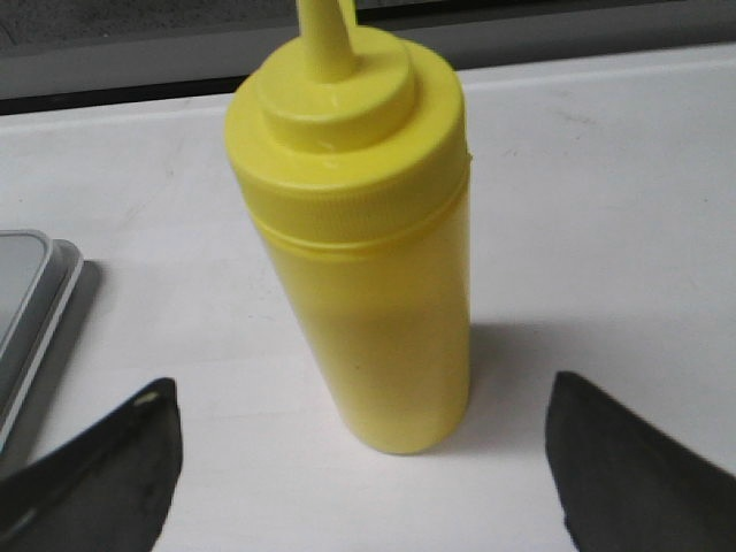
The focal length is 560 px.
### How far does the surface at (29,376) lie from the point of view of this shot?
28.1cm

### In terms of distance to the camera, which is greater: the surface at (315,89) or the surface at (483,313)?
the surface at (483,313)

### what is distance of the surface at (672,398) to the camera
24.9cm

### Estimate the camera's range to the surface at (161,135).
41.1cm

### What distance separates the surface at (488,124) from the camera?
37.2cm

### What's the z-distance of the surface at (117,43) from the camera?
42.0cm

